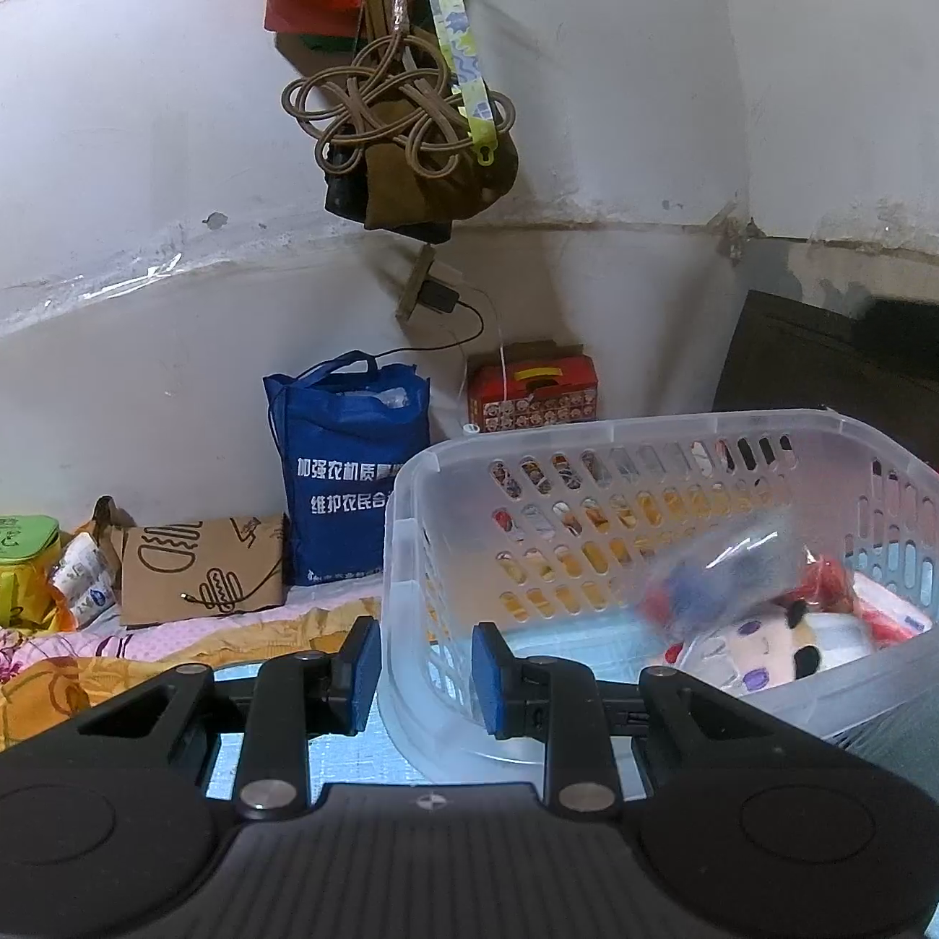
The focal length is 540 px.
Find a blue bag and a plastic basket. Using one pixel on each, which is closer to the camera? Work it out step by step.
Blue bag: at (344, 445), depth: about 82.1 cm
Plastic basket: at (656, 480), depth: about 27.2 cm
Depths: 27.2 < 82.1
Closer to the camera: plastic basket
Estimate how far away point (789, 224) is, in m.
0.90
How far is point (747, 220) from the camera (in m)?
1.00
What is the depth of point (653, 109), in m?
0.83
